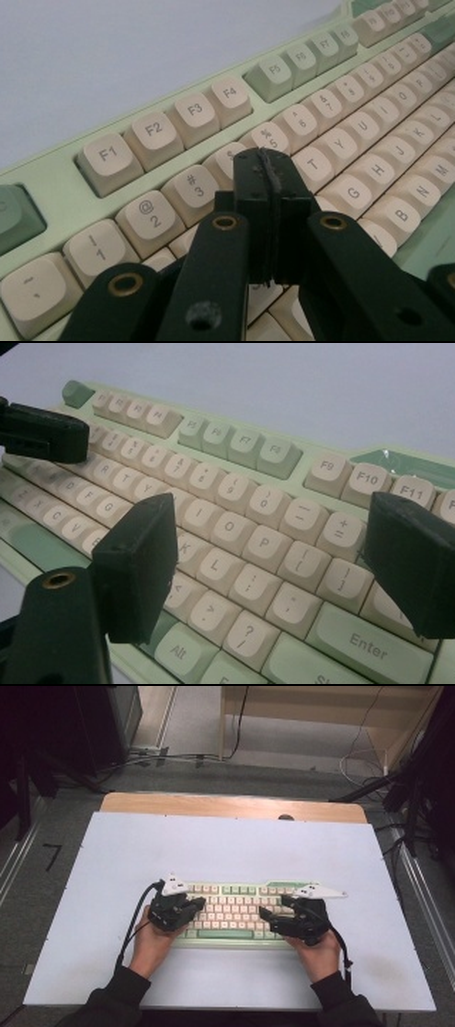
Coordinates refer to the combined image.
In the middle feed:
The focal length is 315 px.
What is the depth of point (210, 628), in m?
0.12
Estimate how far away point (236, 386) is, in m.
0.26
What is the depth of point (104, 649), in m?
0.05
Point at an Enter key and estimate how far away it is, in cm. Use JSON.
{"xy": [369, 645], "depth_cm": 11.0}
